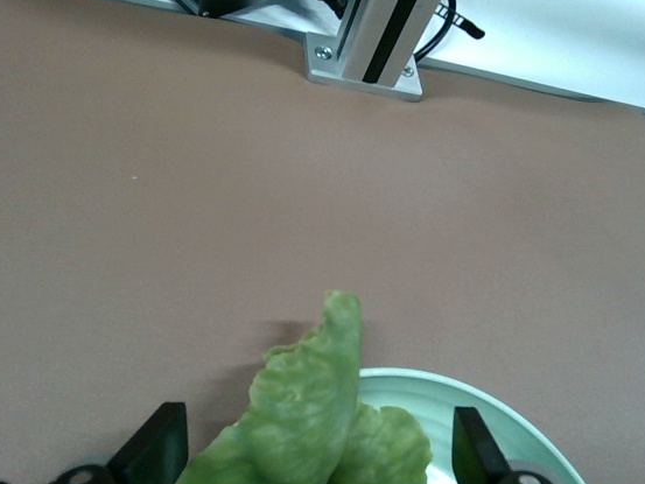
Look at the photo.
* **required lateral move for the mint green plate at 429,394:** Right.
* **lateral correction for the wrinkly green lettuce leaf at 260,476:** Left.
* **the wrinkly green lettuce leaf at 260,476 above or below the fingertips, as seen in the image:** Below.
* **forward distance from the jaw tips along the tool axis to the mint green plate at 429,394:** 2 centimeters.
